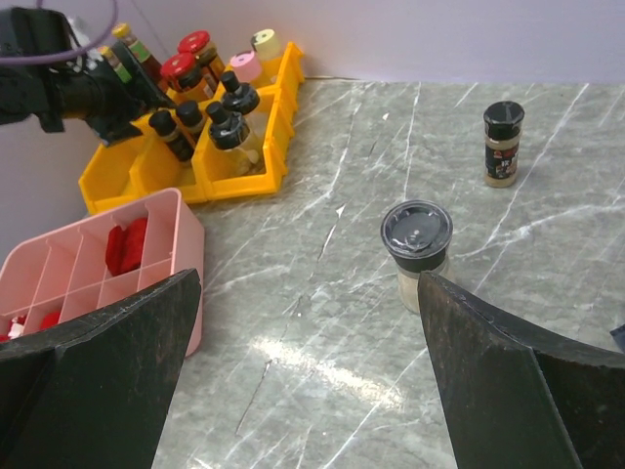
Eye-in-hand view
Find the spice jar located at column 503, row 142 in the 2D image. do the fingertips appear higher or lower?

Lower.

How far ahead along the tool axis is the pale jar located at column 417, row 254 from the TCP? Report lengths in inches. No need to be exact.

Approximately 4in.

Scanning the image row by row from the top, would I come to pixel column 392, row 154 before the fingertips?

Yes.

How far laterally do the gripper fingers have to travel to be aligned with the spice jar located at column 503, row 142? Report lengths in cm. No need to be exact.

21cm right.

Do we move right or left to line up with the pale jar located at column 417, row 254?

Right.

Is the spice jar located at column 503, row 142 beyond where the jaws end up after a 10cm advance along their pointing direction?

Yes.

